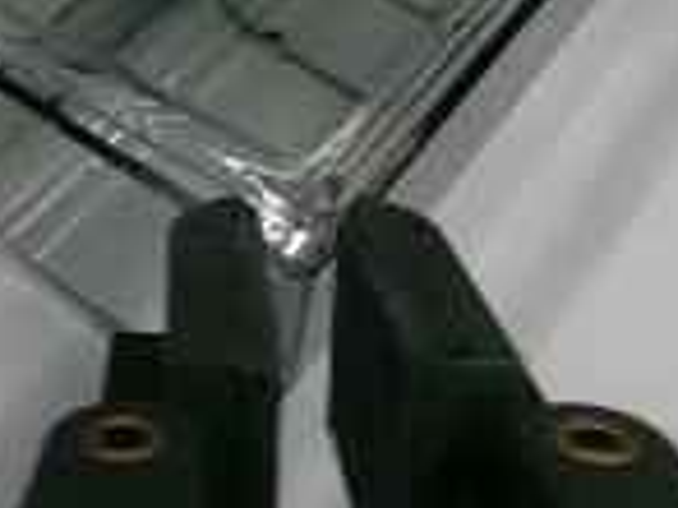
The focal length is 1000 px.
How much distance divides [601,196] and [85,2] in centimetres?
9.5

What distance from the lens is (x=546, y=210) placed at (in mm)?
175

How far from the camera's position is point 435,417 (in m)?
0.074

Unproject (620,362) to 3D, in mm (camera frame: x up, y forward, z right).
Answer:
(-16, 161, 42)

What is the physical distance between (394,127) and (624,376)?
0.074 meters

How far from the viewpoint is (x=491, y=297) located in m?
0.164

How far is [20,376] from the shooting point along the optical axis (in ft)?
0.479

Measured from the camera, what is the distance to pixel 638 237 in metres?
0.175

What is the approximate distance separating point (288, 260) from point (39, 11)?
0.112 meters

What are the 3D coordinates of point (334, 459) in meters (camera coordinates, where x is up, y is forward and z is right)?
(-0.029, 0.142, -0.001)

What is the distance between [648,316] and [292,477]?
0.064m

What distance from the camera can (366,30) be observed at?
0.628 feet

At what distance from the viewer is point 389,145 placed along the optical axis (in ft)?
0.338

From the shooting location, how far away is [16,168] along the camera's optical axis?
13.9 centimetres

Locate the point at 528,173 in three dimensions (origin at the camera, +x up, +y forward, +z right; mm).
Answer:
(14, 179, 32)

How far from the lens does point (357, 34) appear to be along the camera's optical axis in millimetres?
191
